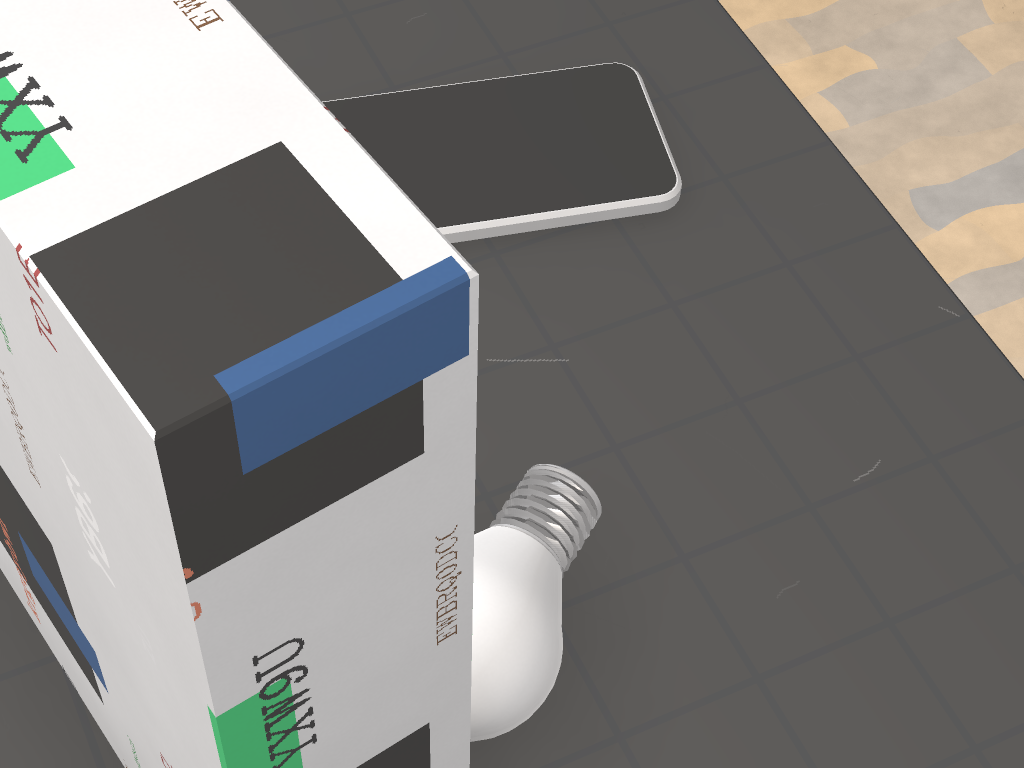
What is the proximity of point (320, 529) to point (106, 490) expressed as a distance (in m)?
0.040

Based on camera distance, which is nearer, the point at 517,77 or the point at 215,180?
the point at 215,180

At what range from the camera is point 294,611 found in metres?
0.313

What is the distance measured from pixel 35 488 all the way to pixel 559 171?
289mm

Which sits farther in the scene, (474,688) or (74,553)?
(474,688)

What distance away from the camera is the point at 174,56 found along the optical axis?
0.303 meters

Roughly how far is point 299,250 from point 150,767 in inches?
8.28

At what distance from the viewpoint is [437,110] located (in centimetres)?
64.7

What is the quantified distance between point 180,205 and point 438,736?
0.154 m

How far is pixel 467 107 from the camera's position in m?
0.648

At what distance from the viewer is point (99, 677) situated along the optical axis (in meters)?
0.446

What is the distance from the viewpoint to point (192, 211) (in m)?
0.281

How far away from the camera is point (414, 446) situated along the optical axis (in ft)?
0.982

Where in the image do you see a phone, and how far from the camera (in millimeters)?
(521,149), 636 millimeters

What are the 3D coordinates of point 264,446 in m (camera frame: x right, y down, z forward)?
(-0.038, 0.010, 0.272)

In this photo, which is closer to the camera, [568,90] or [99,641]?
[99,641]

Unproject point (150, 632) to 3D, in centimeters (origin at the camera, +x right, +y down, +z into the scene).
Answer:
(-6.9, 4.7, 34.1)

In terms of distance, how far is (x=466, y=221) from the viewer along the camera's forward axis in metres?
0.614
